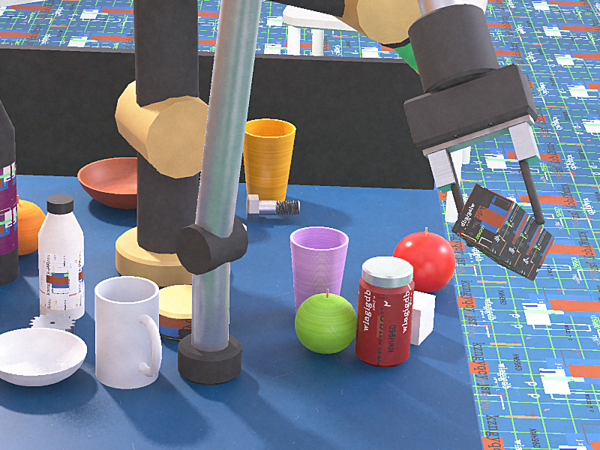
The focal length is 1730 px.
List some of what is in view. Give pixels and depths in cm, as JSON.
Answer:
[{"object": "bottle", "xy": [61, 259], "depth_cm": 195.7}, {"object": "bowl", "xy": [40, 355], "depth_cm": 189.7}]

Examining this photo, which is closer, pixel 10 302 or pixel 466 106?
pixel 466 106

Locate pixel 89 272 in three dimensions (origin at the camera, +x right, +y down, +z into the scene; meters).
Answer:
(-0.258, 0.058, 2.114)

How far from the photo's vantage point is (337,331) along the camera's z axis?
190.4cm

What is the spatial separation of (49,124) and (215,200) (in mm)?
836

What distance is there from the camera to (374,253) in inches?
86.56

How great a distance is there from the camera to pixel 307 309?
6.279 ft

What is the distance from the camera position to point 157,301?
183.7 centimetres

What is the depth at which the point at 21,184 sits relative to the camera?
7.763 ft

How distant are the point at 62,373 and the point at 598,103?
10.372 ft

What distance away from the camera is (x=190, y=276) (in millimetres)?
2080

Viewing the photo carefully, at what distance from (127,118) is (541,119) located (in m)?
2.708

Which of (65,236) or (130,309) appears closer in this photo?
(130,309)

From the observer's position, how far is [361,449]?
5.737 feet

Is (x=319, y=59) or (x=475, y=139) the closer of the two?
(x=475, y=139)

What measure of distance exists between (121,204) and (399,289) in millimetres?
532

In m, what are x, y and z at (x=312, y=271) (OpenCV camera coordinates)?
(0.014, 0.054, 1.976)

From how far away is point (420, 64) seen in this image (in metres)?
1.598
